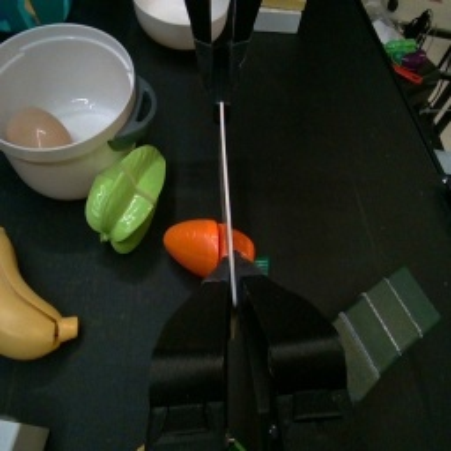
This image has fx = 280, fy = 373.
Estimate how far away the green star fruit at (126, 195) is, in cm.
20.1
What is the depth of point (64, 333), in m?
0.182
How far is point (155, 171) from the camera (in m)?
0.226
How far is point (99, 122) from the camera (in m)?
0.279
